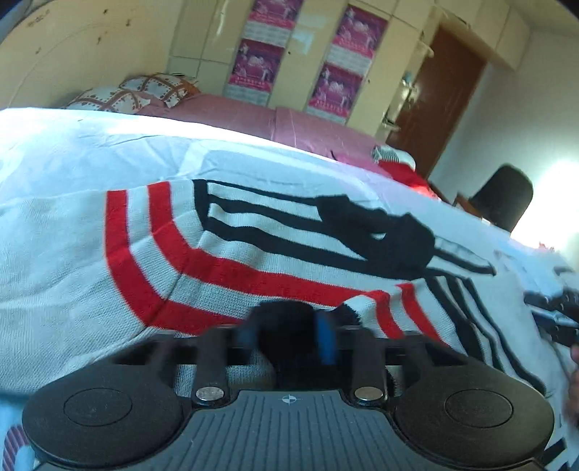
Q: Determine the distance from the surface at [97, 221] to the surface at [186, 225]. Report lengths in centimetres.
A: around 7.2 cm
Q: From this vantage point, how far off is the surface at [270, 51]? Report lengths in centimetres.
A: around 188.6 cm
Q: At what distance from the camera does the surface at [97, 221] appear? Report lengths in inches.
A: around 6.5 in
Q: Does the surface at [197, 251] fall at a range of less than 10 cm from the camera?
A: no
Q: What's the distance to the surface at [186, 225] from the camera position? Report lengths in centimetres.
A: around 18.5 cm
